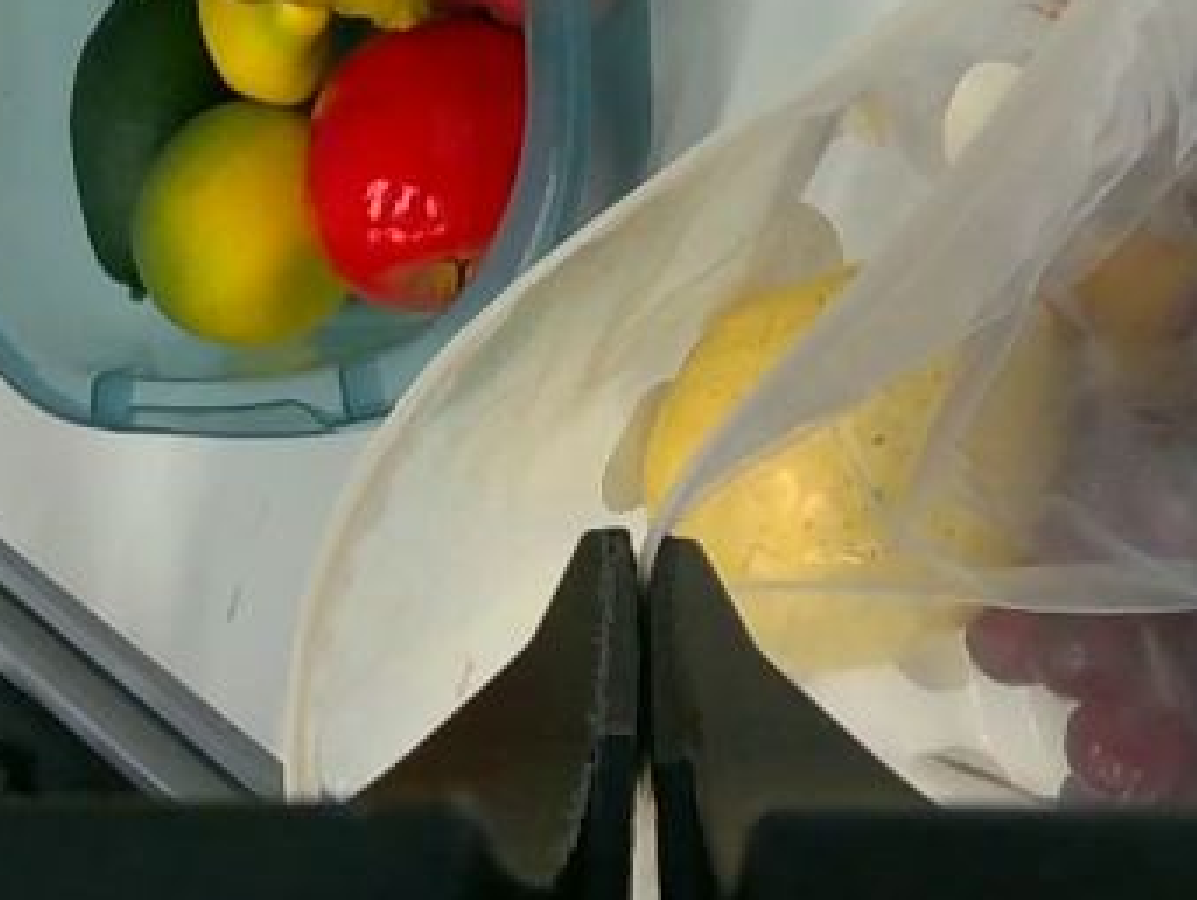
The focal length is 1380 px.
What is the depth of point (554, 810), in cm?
7.7
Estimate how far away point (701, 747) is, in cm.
8.7
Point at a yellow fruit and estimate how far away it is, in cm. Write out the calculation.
Location: (232, 264)
Opposite edges: (203, 113), (256, 345)
Apparent size = sqrt((256 - 203)**2 + (345 - 113)**2) = 238 px
Real size ~ 7.0 cm
Depth = focal length * real size / apparent size = 1380 * 7.0 / 238 = 40.6 cm
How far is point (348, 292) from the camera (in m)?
0.409
